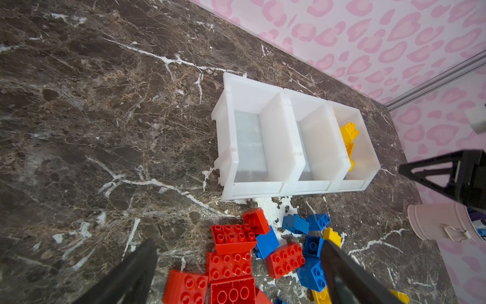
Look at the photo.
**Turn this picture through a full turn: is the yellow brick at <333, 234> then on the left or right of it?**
right

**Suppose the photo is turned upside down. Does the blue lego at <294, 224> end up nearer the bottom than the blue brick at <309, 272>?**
yes

